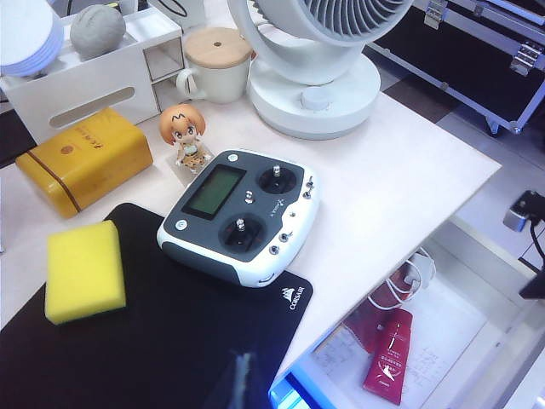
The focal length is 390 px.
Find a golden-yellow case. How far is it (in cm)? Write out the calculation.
Pixel: (84, 158)
Endpoints: (42, 188), (140, 130)
Apparent size = sqrt((140 - 42)^2 + (188 - 130)^2) = 114 px
True size: about 13.2 cm
Distance from the camera = focal length * true size / apparent size = 390 * 13.2 / 114 = 45.2 cm
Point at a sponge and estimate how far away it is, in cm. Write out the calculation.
Pixel: (83, 271)
Endpoints: (76, 228), (87, 316)
Apparent size = sqrt((87 - 76)^2 + (316 - 228)^2) = 89 px
True size: about 10.1 cm
Distance from the camera = focal length * true size / apparent size = 390 * 10.1 / 89 = 44.3 cm
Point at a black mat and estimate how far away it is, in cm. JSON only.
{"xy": [170, 341], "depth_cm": 39.7}
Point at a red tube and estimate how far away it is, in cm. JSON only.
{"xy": [389, 355], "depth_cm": 54.0}
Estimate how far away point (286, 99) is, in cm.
56.7
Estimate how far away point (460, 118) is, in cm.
184.1
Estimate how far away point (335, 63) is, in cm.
58.5
